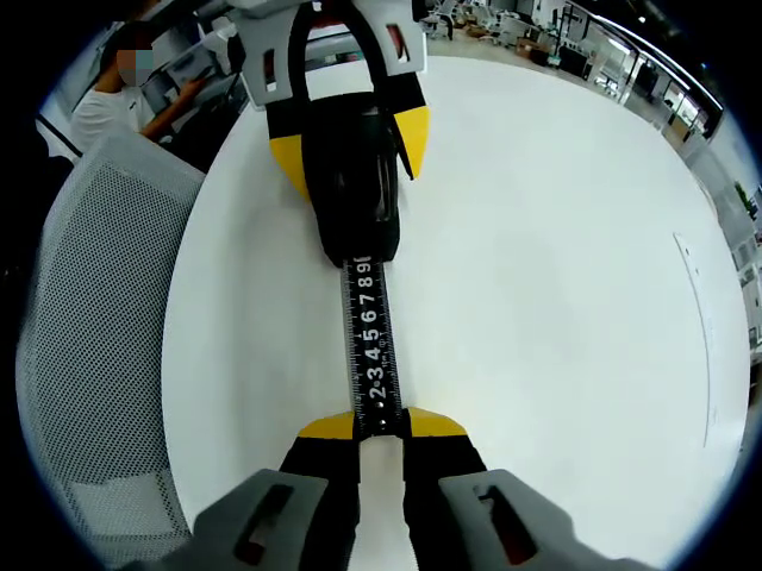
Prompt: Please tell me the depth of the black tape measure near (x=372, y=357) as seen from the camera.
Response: 12.5 cm.

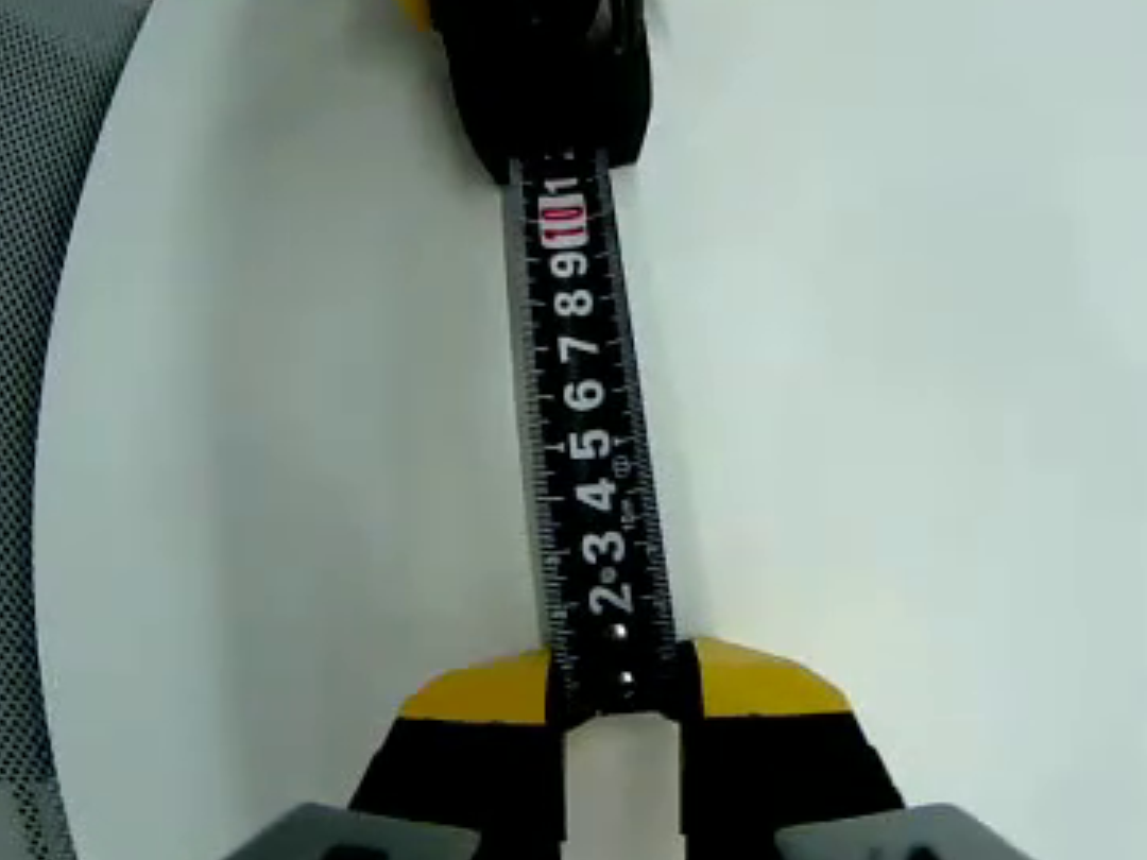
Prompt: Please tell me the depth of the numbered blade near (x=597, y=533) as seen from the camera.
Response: 12.3 cm.

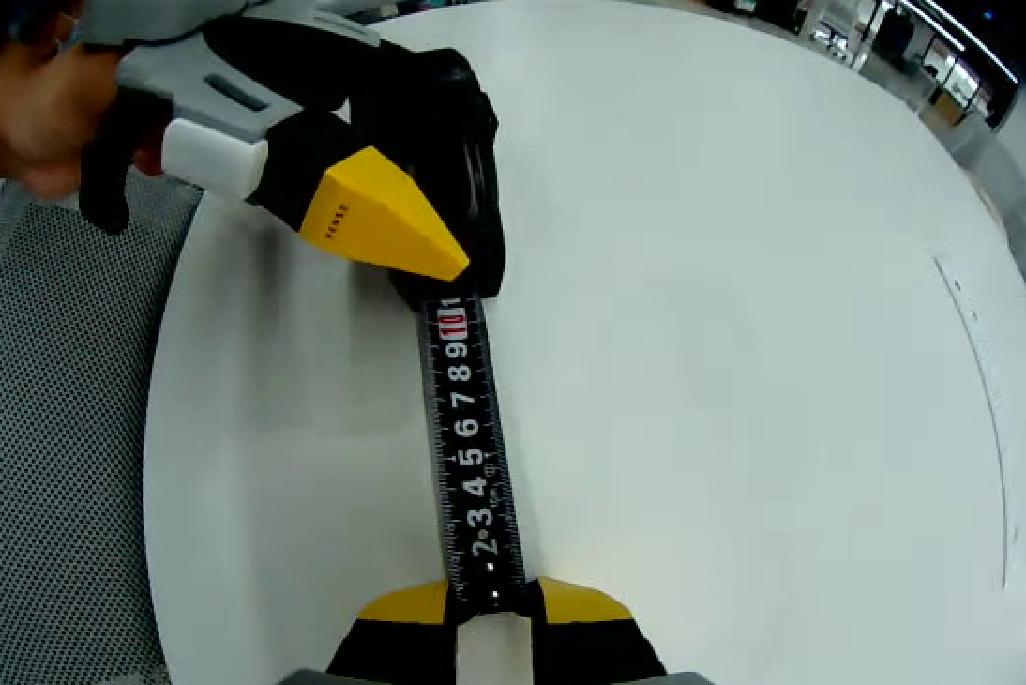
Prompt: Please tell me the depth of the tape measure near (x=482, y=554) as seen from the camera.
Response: 11.3 cm.

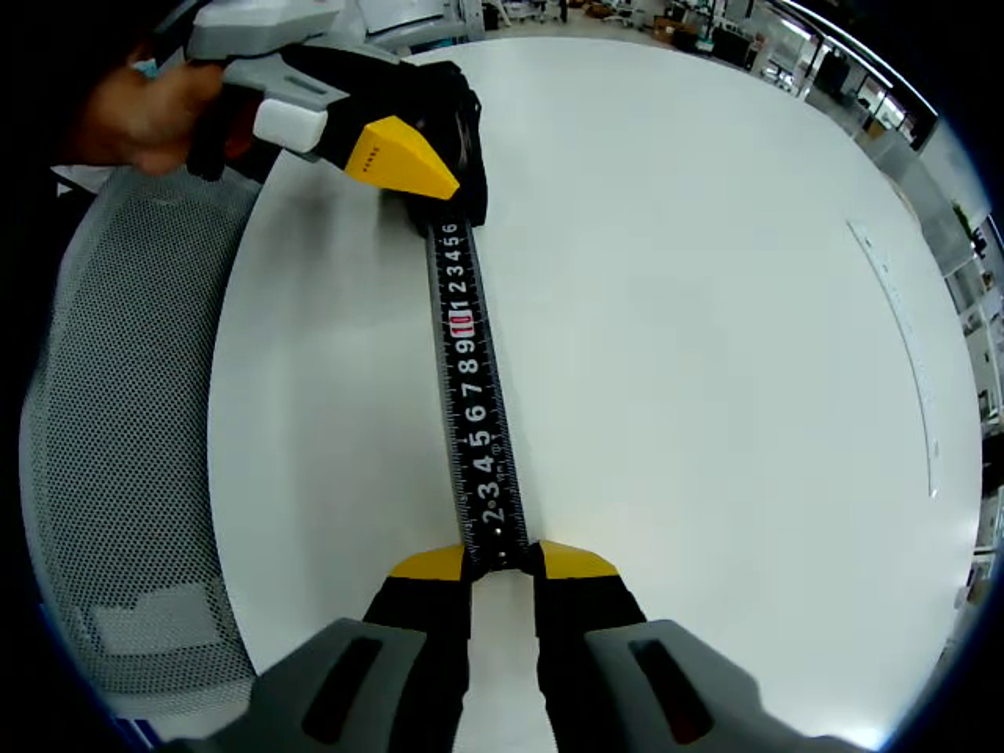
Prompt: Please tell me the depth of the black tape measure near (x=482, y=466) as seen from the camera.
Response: 11.9 cm.

